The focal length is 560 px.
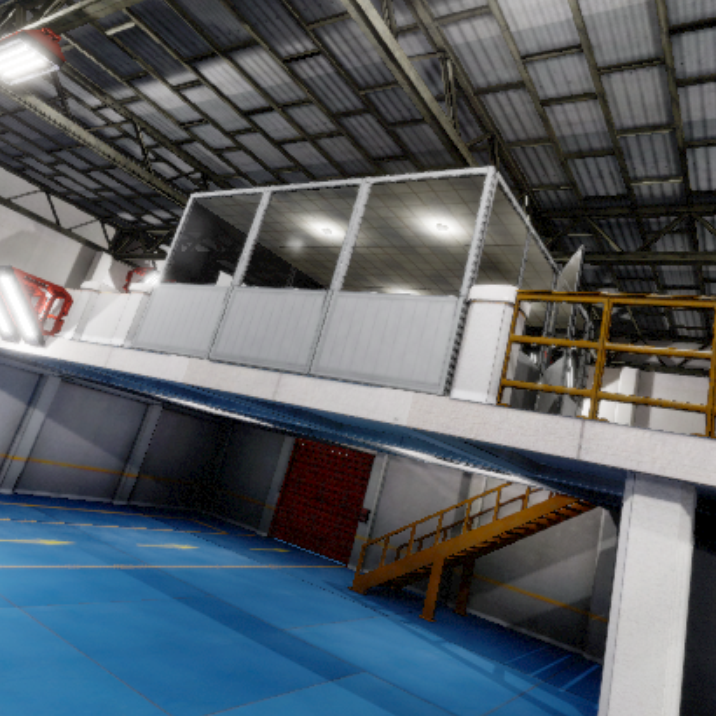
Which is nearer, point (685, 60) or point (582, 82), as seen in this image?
point (685, 60)

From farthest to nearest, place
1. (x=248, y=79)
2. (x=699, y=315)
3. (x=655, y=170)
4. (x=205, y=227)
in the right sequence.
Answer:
(x=205, y=227), (x=699, y=315), (x=248, y=79), (x=655, y=170)

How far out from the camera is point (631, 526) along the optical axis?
4977 mm

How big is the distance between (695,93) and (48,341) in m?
11.9

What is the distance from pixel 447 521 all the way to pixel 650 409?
7221 millimetres

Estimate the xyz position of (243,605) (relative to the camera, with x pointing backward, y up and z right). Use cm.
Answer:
(-1256, -509, -232)

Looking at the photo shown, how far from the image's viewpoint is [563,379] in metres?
7.59

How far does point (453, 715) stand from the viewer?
9266mm

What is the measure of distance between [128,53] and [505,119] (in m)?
6.77

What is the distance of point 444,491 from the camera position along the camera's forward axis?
62.0 ft

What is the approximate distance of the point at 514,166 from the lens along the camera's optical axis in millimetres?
9831

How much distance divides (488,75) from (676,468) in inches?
242

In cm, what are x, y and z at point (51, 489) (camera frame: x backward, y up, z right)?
(-1964, -414, -986)

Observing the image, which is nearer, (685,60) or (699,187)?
(685,60)

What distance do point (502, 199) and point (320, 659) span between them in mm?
8359

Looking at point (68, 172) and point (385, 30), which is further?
point (68, 172)

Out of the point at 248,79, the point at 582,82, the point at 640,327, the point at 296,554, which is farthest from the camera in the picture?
the point at 296,554

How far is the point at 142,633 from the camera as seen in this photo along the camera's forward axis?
9660mm

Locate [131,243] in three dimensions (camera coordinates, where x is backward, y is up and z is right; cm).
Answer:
(-2064, 425, -808)

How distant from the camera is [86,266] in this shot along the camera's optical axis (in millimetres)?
19441

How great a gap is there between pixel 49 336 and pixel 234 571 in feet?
25.2

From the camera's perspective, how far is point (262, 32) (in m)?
8.40

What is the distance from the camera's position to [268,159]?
1239cm
